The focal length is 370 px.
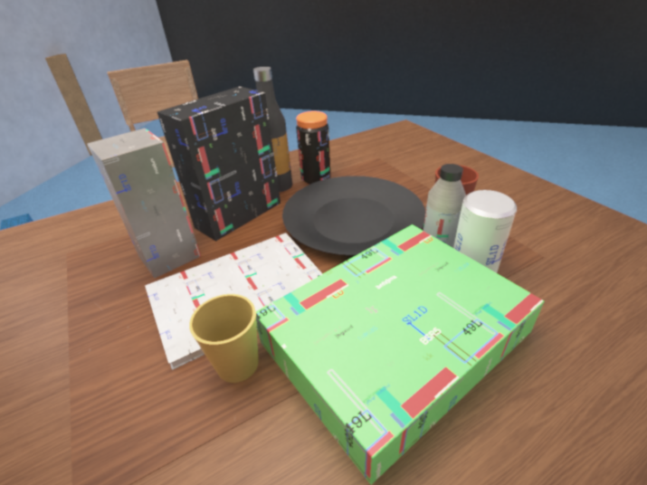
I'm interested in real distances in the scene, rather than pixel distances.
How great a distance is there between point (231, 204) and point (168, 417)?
347 mm

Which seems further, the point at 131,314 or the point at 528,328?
the point at 131,314

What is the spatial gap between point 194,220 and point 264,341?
0.307 metres

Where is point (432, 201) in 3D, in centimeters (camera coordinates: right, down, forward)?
(15.7, -6.0, 53.4)

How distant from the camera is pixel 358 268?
1.603 feet

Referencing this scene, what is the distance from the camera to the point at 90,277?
58.9 cm

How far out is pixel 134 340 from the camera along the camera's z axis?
1.596ft

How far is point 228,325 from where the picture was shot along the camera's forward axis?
44.4 cm

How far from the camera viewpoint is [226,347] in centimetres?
37.7

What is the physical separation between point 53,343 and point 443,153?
822mm

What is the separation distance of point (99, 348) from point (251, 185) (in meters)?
0.334

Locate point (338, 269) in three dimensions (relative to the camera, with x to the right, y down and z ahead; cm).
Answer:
(2.0, 3.5, 48.9)

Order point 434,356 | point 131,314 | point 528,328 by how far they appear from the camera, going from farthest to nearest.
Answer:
point 131,314, point 528,328, point 434,356

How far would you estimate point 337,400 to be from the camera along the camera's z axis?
0.346 metres

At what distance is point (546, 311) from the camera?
0.488 m

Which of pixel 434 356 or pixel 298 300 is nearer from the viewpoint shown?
pixel 434 356

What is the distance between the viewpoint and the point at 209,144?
1.851 feet

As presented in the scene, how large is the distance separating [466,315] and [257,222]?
1.343 feet

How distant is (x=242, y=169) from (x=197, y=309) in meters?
0.297

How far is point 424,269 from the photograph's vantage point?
1.576 feet

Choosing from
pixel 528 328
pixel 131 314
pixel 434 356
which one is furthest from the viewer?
pixel 131 314

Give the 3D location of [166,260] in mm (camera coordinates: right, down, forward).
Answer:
(-241, 27, 577)
